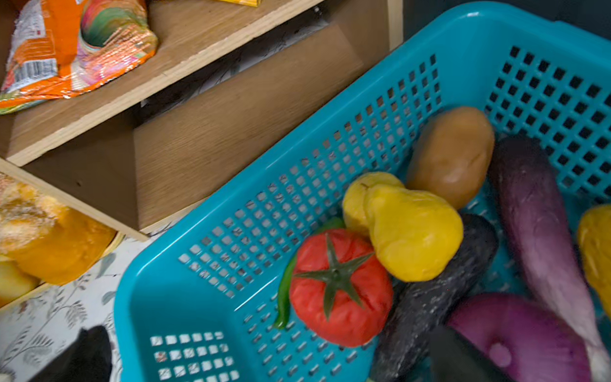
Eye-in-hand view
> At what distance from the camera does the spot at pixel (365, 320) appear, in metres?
Approximately 0.23 metres.
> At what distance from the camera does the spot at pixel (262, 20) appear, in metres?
Approximately 0.21 metres.
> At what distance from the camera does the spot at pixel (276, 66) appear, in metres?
Approximately 0.39 metres.
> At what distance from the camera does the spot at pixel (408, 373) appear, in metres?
Approximately 0.24 metres.
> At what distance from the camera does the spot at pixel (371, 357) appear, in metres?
Approximately 0.27 metres.
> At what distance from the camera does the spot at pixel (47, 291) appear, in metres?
Approximately 0.38 metres.
